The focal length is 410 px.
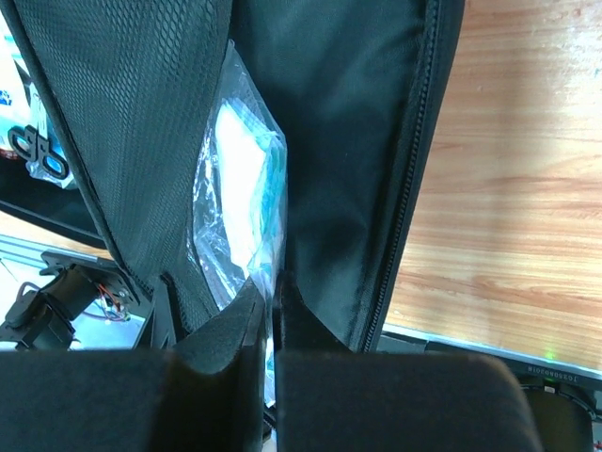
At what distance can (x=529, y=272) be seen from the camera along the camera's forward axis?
283 mm

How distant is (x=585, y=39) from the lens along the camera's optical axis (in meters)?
0.191

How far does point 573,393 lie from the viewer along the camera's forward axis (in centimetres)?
32.1

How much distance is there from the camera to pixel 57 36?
7.62 inches

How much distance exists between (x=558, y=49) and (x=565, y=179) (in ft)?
0.245

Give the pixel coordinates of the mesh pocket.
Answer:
(130, 122)

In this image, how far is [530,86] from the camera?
21.2 cm

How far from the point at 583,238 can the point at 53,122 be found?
0.332 m

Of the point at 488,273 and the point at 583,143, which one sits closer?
the point at 583,143

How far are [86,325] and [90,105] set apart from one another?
0.689m

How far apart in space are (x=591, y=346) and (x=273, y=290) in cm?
29.4

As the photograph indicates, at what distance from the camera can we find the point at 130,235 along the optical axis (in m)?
0.278

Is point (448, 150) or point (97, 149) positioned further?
point (448, 150)

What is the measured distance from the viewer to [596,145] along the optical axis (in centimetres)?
21.6

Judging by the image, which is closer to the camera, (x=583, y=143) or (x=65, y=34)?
(x=65, y=34)

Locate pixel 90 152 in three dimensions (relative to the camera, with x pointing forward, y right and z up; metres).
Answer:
(0.240, -0.127, 0.045)

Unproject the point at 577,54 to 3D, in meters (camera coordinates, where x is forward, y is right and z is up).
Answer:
(0.195, 0.132, 0.082)

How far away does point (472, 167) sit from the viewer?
25.3cm
